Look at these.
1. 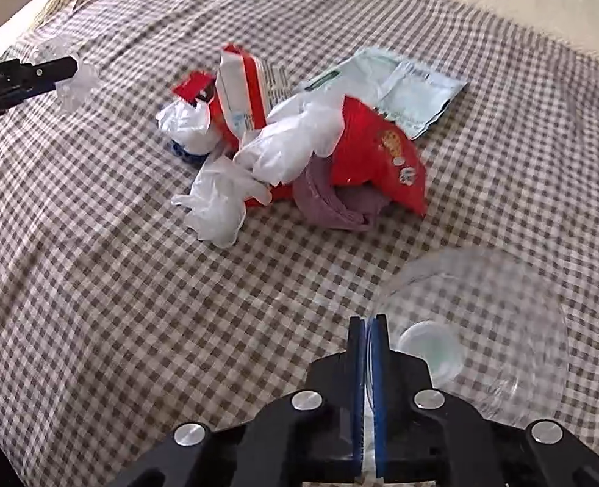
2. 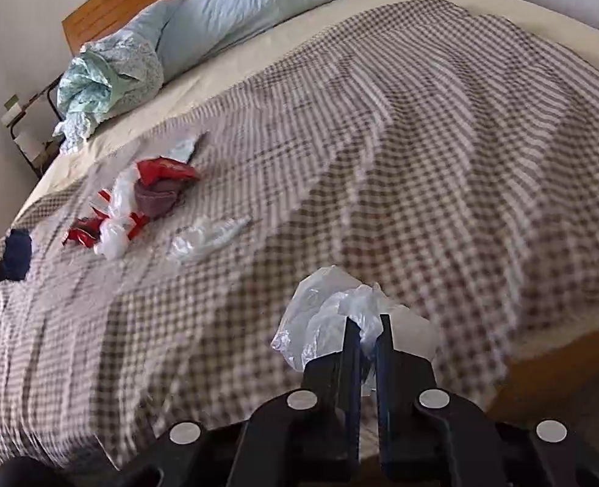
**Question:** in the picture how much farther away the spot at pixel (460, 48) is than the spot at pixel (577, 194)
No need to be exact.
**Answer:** Estimated 28 centimeters.

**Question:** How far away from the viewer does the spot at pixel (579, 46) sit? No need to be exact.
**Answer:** It's 42 centimeters away.

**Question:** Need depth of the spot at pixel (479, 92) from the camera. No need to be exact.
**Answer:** Close to 43 centimeters.

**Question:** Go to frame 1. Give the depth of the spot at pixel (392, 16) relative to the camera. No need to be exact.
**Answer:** Maybe 44 centimeters.

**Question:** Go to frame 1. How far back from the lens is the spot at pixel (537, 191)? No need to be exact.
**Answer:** Approximately 30 centimeters.

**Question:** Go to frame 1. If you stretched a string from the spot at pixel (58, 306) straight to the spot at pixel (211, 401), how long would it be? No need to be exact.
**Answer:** approx 15 centimeters

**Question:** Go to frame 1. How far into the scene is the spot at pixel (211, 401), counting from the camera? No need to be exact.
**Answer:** Its depth is about 24 centimeters.

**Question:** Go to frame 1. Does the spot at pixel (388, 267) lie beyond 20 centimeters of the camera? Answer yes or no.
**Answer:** Yes

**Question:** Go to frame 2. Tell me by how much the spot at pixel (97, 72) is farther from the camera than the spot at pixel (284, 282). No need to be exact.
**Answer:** Roughly 74 centimeters farther from the camera.

